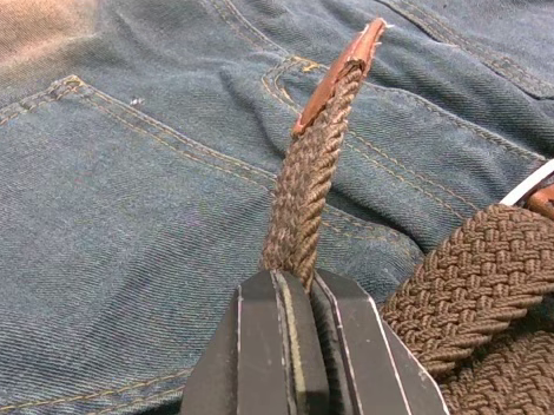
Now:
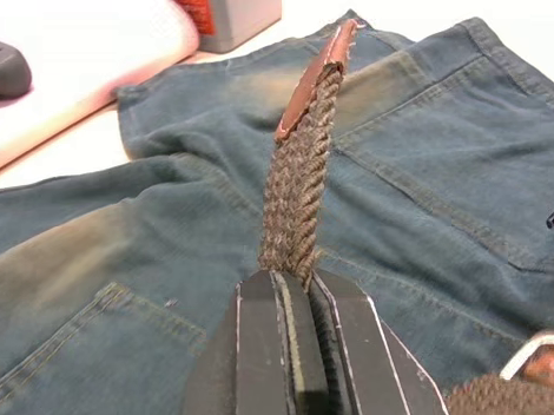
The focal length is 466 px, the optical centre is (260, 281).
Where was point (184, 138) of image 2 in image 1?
out of view
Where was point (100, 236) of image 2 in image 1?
[65, 25]
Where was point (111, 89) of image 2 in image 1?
out of view
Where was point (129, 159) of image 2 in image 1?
out of view
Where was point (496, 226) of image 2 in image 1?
[519, 58]
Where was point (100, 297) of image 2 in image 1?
[57, 86]
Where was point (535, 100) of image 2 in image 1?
out of view
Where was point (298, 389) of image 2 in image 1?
on the gripper
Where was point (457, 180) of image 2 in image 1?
[481, 18]
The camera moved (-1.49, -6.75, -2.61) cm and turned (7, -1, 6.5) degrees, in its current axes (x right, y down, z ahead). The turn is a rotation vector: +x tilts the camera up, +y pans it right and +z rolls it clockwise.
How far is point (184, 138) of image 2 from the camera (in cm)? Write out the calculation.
Match in image 1: out of view, so can't triangulate
Depth by eye ≈ 36.3 cm
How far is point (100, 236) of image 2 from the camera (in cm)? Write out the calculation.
Match in image 1: (65, 25)
Lens distortion: small
With the camera's turn undone = (65, 25) rotated by (-7, 1, -6.5) degrees = (62, 117)
Parallax in y = 117 - 236 = -119 px
Pixels from centre = 117 - 281 = -164 px
Depth = (focal length * move down - pixels from centre * move ahead) / parallax = (466 * (-6.75) - (-164) * (-2.61)) / (-119) = (-3145.5 - 428.04) / (-119) = -3573.54 / (-119) = 30.0 cm
